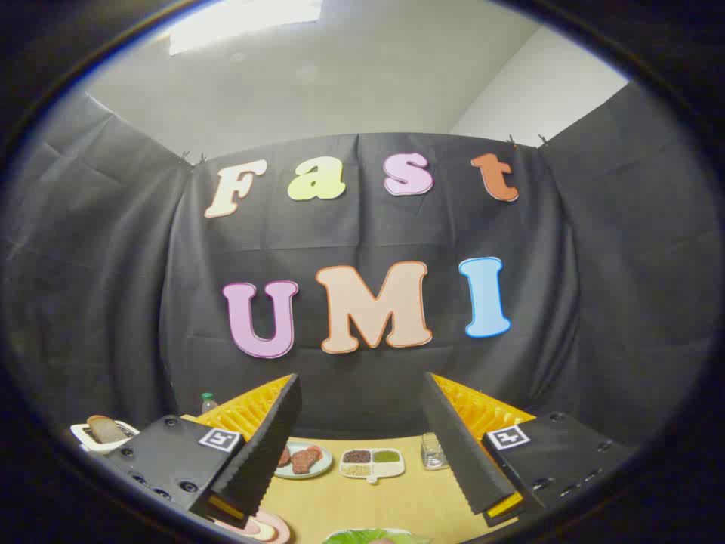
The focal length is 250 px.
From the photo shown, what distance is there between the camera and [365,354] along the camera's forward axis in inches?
28.05

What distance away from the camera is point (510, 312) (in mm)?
681

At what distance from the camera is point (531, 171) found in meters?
0.76

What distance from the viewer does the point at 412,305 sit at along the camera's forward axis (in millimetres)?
724

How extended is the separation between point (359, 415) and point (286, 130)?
227.6 centimetres

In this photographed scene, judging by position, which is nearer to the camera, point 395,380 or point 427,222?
point 395,380

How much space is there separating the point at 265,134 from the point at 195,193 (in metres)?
1.25

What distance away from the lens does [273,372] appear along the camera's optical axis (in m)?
0.72

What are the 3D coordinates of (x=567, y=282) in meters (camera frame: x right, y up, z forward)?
(0.709, -0.031, 0.640)

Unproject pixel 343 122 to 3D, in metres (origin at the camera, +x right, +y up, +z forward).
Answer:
(-0.172, 1.457, 1.739)

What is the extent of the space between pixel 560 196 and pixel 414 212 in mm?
646

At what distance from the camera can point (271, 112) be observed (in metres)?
1.50

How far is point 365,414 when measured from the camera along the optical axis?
2.204 ft

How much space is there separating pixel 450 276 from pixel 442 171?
452 mm

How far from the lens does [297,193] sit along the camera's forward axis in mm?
850

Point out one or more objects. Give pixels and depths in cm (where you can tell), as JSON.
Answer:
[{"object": "plate", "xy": [322, 465], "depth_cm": 43.0}, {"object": "table", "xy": [362, 499]}, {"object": "toaster", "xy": [91, 443]}]

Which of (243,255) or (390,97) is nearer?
(243,255)

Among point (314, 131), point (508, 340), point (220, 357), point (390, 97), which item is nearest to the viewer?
point (508, 340)
